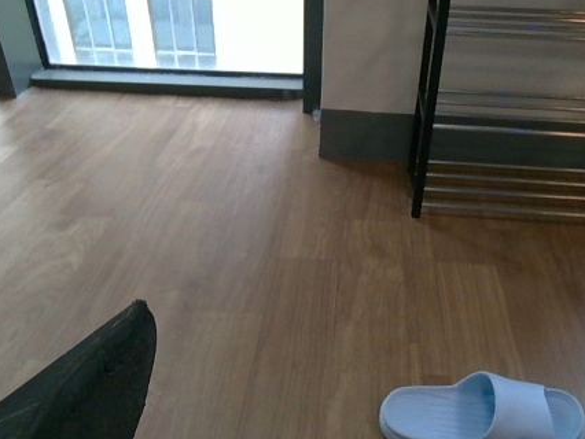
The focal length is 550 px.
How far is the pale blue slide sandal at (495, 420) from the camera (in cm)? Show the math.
Real size: about 22.7 cm
Edges: (383, 402), (582, 434)
Size in pixels = sqrt((582 - 383)^2 + (434 - 402)^2) = 202 px
Depth = focal length * real size / size in pixels = 550 * 22.7 / 202 = 61.8 cm
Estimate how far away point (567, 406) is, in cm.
64.6
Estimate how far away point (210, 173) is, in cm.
117.7
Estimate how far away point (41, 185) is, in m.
1.133
